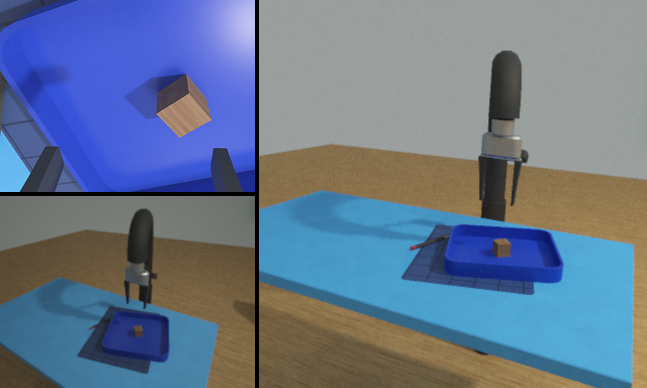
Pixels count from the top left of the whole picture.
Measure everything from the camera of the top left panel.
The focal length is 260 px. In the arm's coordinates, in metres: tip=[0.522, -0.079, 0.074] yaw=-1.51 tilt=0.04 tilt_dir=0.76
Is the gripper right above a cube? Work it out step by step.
Cube: pixel (182, 106)
Where the gripper would land: (148, 57)
Offset right in the image ≈ 0.031 m
Offset up in the image ≈ -0.030 m
Image right, in the arm's axes = (cos(yaw), sin(yaw)) = (cos(-1.51), sin(-1.51)) = (0.061, -0.998)
Image up, in the arm's axes = (-sin(yaw), cos(yaw)) = (0.998, 0.061)
Move = offset right · image right + offset up · image up = 0.031 · (0.061, -0.998) + (-0.030) · (0.998, 0.061) = (-0.028, -0.033) m
Target = tip + move = (0.522, -0.079) + (-0.028, -0.033) = (0.494, -0.112) m
Length of the move = √((-0.028)² + (-0.033)²) = 0.043 m
Lined up (within 0.02 m)? 0.043 ≥ 0.02, so no
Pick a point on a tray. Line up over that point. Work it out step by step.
Tray: pixel (161, 41)
Where the gripper would land: (148, 57)
Offset right in the image ≈ 0.012 m
Offset up in the image ≈ 0.015 m
Image right, in the arm's axes = (cos(yaw), sin(yaw)) = (cos(-1.51), sin(-1.51)) = (0.061, -0.998)
Image up, in the arm's axes = (-sin(yaw), cos(yaw)) = (0.998, 0.061)
Move = offset right · image right + offset up · image up = 0.012 · (0.061, -0.998) + 0.015 · (0.998, 0.061) = (0.016, -0.011) m
Target = tip + move = (0.522, -0.079) + (0.016, -0.011) = (0.538, -0.090) m
Length of the move = √(0.016² + (-0.011)²) = 0.019 m
Already lined up (within 0.02 m)? 0.019 < 0.02, so yes
